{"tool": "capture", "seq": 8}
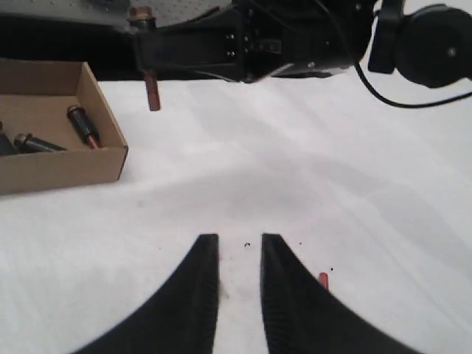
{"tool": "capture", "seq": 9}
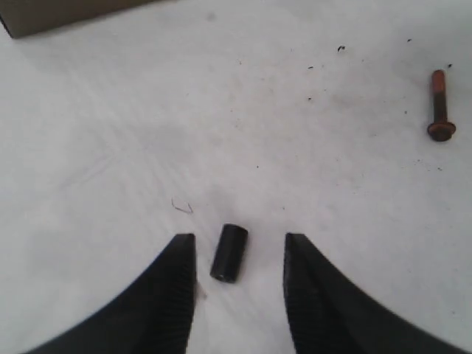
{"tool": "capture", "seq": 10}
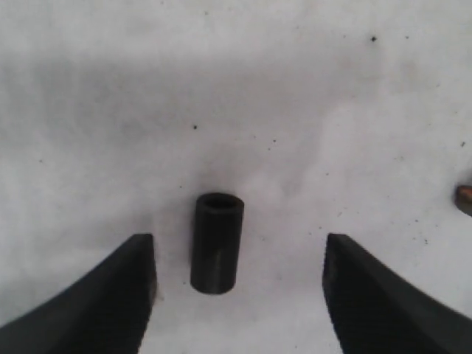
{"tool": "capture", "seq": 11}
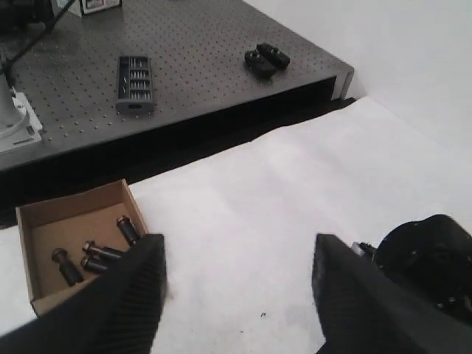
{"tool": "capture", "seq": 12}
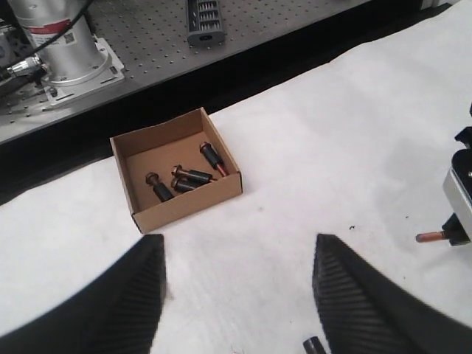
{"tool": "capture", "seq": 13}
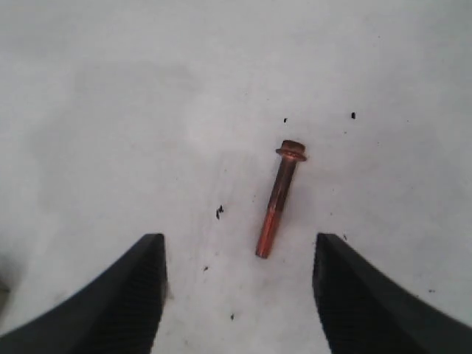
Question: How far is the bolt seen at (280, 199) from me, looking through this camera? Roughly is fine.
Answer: 23 cm

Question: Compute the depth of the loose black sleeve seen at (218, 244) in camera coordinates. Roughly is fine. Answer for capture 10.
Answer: 13 cm

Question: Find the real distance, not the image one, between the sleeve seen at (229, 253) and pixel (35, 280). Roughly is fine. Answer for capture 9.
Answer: 12 cm

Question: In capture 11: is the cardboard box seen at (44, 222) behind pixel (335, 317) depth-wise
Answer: yes

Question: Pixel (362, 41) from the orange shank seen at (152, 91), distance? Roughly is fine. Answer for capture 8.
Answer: 18 cm

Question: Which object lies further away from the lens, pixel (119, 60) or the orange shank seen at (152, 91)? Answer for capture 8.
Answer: pixel (119, 60)

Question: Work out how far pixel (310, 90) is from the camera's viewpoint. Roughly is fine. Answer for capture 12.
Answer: 66 cm

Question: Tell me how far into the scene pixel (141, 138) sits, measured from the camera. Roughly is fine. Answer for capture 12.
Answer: 57 cm

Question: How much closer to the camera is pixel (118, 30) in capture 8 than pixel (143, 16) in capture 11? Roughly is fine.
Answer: 49 cm

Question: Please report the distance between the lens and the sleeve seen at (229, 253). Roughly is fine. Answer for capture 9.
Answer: 23 cm

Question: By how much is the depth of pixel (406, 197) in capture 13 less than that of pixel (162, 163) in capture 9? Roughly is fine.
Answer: 4 cm

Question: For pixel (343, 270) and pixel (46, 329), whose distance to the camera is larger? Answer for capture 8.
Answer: pixel (343, 270)

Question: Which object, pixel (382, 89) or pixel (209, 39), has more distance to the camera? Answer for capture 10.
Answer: pixel (382, 89)

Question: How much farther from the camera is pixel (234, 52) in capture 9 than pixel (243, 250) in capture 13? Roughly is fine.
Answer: 8 cm

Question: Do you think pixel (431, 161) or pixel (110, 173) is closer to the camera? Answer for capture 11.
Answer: pixel (110, 173)

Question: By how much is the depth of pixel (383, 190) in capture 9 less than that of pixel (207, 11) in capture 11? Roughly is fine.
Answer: 84 cm

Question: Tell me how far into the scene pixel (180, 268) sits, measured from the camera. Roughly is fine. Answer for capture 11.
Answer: 52 cm

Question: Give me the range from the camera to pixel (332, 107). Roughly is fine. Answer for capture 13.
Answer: 24 cm

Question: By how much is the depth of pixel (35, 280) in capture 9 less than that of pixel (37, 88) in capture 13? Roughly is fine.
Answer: 5 cm

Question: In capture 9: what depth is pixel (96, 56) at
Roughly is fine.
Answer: 30 cm

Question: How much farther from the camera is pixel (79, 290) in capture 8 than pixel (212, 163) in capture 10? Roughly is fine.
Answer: 15 cm

